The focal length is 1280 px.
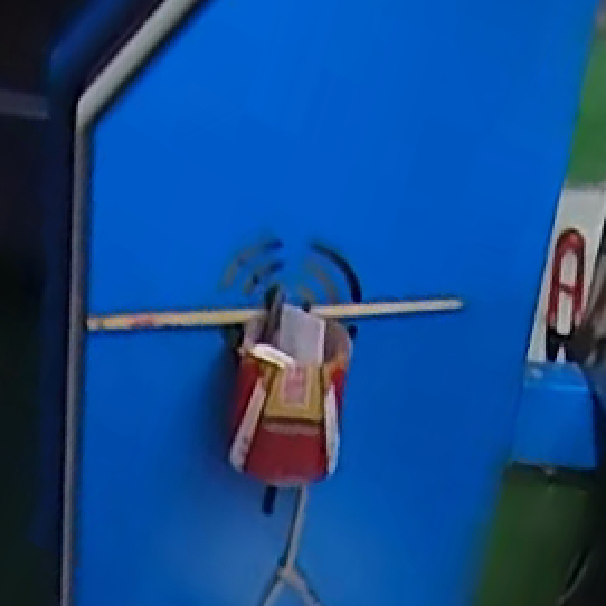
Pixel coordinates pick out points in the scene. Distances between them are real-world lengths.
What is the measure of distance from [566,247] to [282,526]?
0.849 ft

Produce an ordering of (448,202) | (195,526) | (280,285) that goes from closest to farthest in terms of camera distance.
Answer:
(280,285) → (195,526) → (448,202)

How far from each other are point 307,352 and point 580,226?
18.8cm

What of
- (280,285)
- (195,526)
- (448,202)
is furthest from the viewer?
(448,202)

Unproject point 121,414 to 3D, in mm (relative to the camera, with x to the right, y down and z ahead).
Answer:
(-120, 74, 843)

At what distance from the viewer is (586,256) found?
810 mm

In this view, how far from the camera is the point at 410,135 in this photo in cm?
96.8

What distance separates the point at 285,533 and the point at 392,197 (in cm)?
31.4

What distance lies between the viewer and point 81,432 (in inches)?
33.68

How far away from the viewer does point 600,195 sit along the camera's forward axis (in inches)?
31.40

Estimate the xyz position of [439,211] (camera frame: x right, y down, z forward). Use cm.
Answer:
(10.5, -7.0, 99.6)

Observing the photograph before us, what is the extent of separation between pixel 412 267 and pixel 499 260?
0.291ft

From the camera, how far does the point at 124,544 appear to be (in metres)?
0.889

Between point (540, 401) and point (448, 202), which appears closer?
point (540, 401)

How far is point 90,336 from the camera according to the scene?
2.587 feet

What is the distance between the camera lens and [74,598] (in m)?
0.912

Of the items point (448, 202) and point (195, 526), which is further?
point (448, 202)

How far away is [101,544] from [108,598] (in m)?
0.043

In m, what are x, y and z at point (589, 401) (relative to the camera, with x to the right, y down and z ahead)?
(0.182, 0.063, 0.818)

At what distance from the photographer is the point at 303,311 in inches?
30.36

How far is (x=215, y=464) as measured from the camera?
846 mm

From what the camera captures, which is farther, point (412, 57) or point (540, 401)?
point (412, 57)

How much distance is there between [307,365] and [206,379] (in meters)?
0.104
